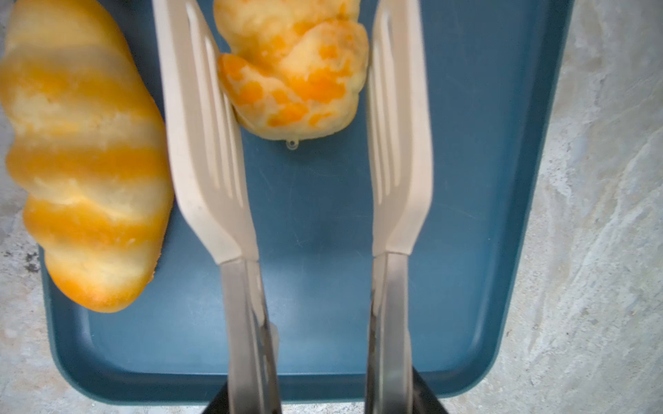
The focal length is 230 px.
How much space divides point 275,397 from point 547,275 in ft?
0.68

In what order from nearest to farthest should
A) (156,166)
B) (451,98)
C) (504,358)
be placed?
(156,166) → (451,98) → (504,358)

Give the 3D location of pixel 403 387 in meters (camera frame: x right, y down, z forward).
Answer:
(0.022, 0.040, 0.061)

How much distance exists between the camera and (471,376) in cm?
16.3

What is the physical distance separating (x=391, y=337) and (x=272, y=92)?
0.08 meters

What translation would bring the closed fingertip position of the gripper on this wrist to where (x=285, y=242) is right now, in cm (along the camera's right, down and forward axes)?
(-2.0, -3.9, 4.7)

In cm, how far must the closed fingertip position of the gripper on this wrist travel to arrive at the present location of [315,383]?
7.9

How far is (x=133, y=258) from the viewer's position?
0.369ft

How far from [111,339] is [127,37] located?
0.520ft

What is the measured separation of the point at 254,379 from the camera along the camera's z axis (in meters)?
0.06

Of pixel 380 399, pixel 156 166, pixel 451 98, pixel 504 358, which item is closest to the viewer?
pixel 380 399

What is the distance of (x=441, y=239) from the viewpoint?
0.15 metres

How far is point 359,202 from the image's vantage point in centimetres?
14.1

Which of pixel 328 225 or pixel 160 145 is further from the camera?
pixel 328 225

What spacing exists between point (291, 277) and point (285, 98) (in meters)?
0.10

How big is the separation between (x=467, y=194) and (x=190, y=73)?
156mm

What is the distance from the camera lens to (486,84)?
5.41 inches

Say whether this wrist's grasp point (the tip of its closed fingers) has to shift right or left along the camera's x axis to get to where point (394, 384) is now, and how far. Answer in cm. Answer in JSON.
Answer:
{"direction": "right", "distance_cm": 2.1}

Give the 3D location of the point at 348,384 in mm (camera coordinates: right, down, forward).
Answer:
(20, 102, 157)

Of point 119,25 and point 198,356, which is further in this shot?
point 198,356

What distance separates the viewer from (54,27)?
0.296 ft

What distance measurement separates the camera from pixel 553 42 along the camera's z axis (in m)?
0.13

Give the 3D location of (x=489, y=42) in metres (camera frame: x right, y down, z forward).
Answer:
(0.098, -0.098, 0.134)

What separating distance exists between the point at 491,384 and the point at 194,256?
0.23m

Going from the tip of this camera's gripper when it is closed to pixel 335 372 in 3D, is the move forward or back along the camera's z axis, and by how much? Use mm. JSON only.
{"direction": "forward", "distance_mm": 66}

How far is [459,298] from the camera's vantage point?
0.525 ft
